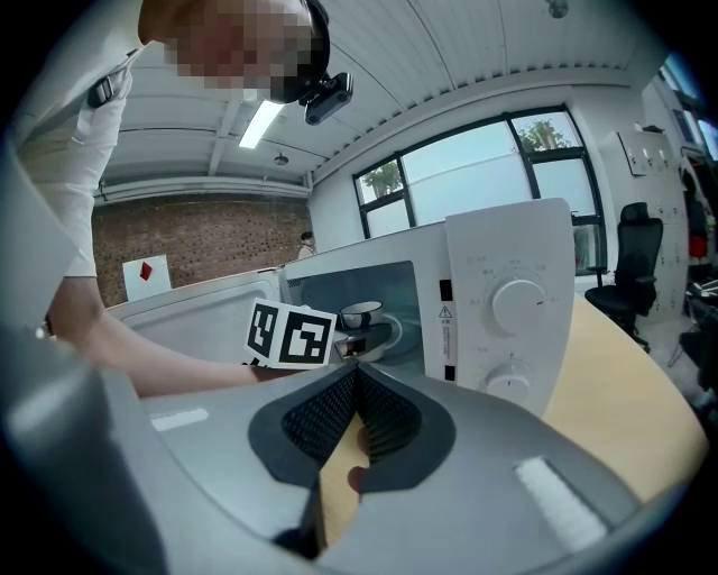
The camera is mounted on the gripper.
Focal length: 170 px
camera-to-cup at (361, 319) distance: 0.8ft.
point (346, 136) depth estimate: 6.7ft.
point (227, 161) depth: 5.8ft.
front-most of point (272, 203), point (445, 176): Point (445, 176).
point (353, 136) distance from lens: 6.8ft.
sensor-to-point (484, 239) distance: 0.3ft.
